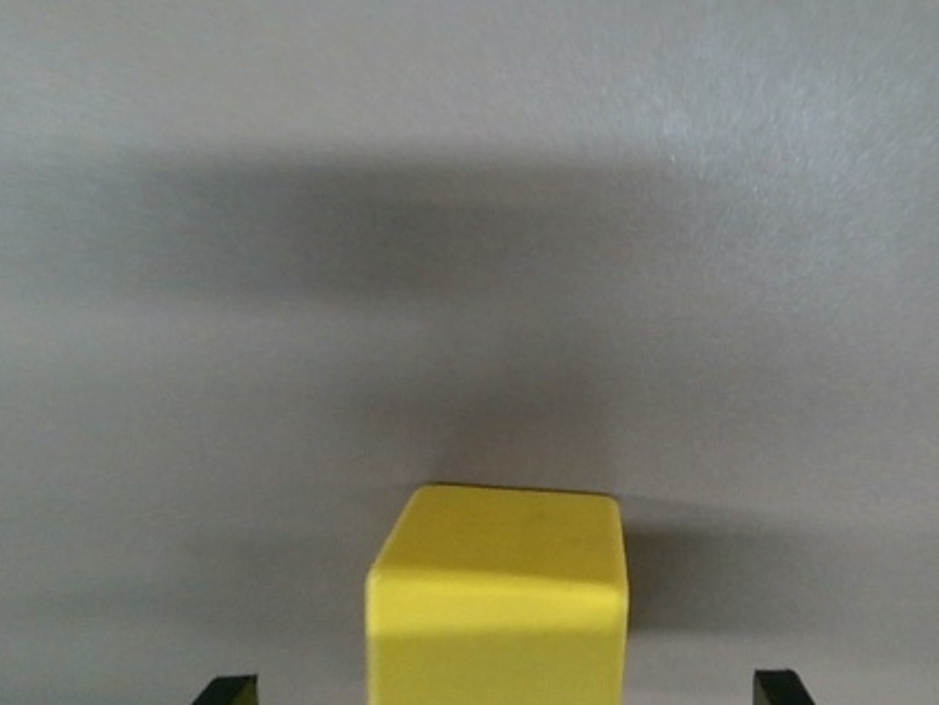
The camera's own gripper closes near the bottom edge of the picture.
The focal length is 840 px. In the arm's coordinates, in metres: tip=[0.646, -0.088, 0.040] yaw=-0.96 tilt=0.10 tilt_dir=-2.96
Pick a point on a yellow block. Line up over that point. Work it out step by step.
Yellow block: pixel (497, 651)
Where the gripper would land: (508, 685)
Error right in the picture: about -0.002 m
Error up in the picture: about 0.008 m
Picture right, in the arm's axes = (cos(yaw), sin(yaw)) = (cos(-0.96), sin(-0.96)) = (0.574, -0.819)
Picture up, in the arm's axes = (-sin(yaw), cos(yaw)) = (0.819, 0.574)
Move = error right * picture right + error up * picture up = -0.002 * (0.574, -0.819) + 0.008 * (0.819, 0.574) = (0.005, 0.006) m
Goal = tip + move = (0.646, -0.088) + (0.005, 0.006) = (0.651, -0.082) m
Distance to move = sqrt(0.005^2 + 0.006^2) = 0.008 m
Lined up before the move (within 0.02 m)? 0.008 < 0.02, so yes
